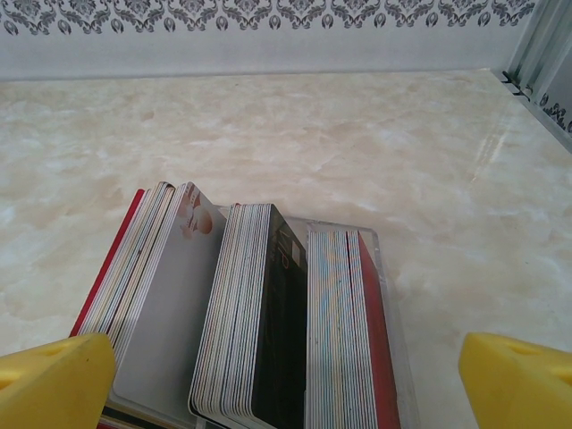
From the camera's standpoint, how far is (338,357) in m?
0.114

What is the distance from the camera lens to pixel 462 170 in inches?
10.97

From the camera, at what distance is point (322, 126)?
1.066ft

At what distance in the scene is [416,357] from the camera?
0.578 ft

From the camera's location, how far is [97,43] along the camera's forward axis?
16.08 inches

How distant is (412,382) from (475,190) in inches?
6.26

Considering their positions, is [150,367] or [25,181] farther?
[25,181]

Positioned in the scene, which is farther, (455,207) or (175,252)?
(455,207)

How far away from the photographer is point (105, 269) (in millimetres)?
116

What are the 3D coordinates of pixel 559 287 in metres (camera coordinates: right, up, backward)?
(0.160, -0.040, -0.204)

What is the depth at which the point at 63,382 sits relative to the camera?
0.243ft

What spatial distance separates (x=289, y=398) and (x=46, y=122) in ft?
1.157

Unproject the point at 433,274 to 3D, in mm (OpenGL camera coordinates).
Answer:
(89, -34, -211)

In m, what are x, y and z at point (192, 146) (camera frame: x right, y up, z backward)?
(-0.081, 0.063, -0.305)

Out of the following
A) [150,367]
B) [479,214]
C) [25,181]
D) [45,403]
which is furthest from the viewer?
[25,181]

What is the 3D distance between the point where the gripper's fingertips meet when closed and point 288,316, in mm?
39

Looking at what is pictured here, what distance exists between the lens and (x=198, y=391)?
0.335 ft

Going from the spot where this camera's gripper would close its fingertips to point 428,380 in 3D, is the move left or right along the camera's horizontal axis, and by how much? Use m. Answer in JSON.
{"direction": "right", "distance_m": 0.068}

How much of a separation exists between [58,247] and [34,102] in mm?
223

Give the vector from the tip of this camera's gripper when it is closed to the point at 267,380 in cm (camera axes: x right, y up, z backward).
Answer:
(-0.6, -1.4, -1.4)

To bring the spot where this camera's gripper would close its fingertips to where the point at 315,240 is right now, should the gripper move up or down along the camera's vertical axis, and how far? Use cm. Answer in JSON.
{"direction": "up", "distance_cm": 2.6}

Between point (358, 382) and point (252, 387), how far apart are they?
0.110 feet

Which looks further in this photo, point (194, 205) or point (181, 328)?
point (194, 205)

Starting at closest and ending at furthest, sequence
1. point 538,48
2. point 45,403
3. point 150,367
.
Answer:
point 45,403 → point 150,367 → point 538,48

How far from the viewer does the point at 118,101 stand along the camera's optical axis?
0.361 m

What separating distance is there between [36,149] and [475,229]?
1.177 feet

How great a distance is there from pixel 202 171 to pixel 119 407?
0.210 meters
